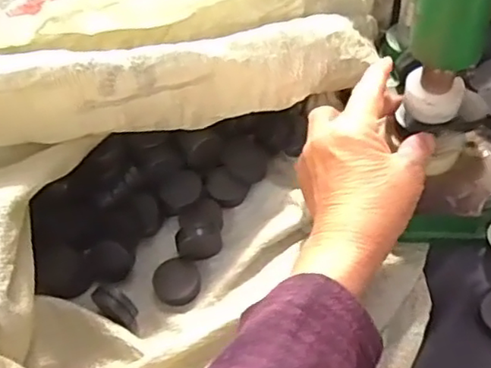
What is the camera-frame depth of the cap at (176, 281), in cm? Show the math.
Edges: (152, 282), (201, 282)
Actual span parallel to the image plane ≈ 3.5 cm
Apparent span = 201 - 152 = 49 px
Focal length ≈ 600 px
Distance from the camera = focal length * actual span / apparent span = 600 * 3.5 / 49 = 42.9 cm
